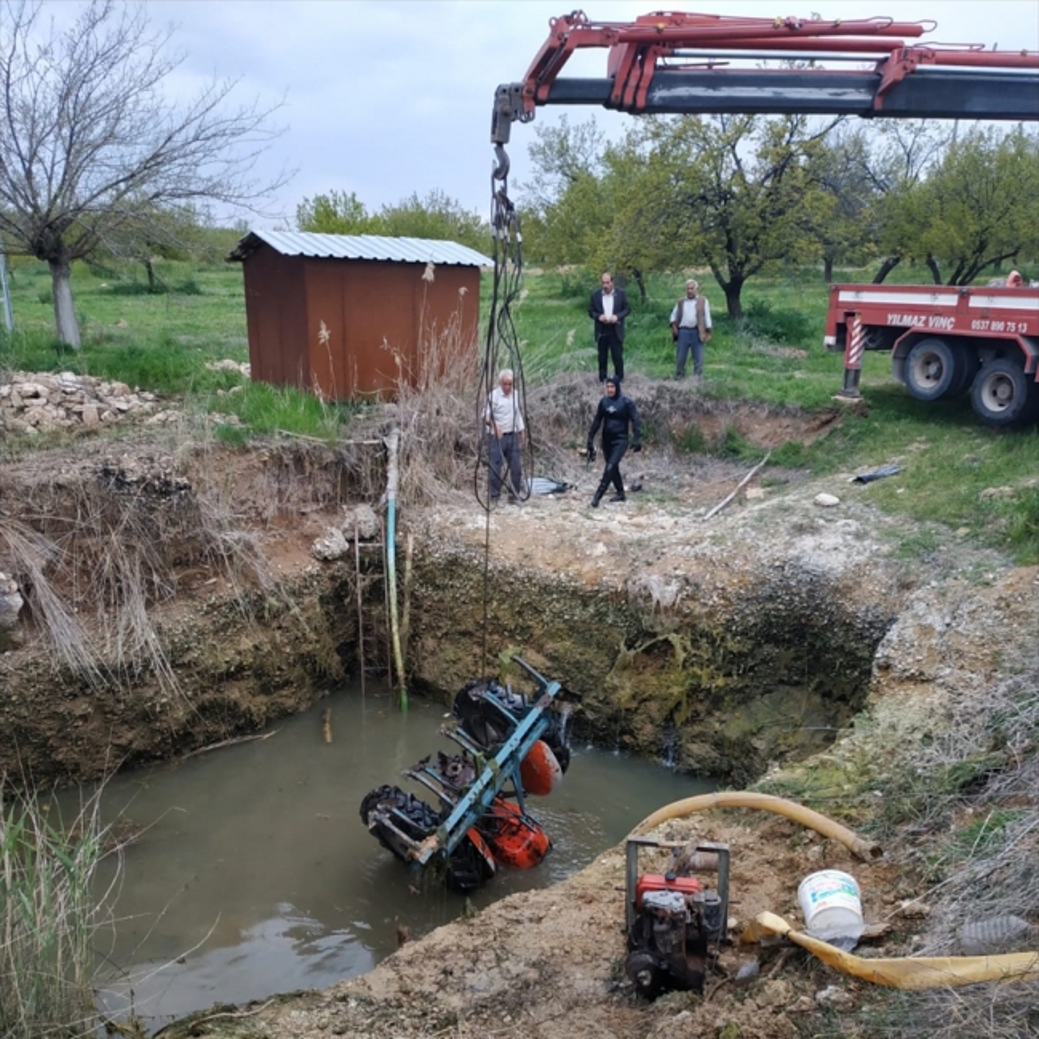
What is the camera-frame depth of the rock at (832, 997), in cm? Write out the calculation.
Edge pixels: (816, 993), (854, 1001)
Physical span parallel to the image plane ≈ 17.0 cm
Apparent span = √((854 - 816)² + (1001 - 993)²) = 39 px
Focal length ≈ 880 px
Depth = focal length · physical span / apparent span = 880 · 17.0 / 39 = 383.6 cm
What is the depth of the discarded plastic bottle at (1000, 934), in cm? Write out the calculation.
Edge pixels: (958, 942), (1033, 927)
Physical span parallel to the image plane ≈ 32.3 cm
Apparent span = √((1033 - 958)² + (942 - 927)²) = 76 px
Depth = focal length · physical span / apparent span = 880 · 32.3 / 76 = 374.0 cm
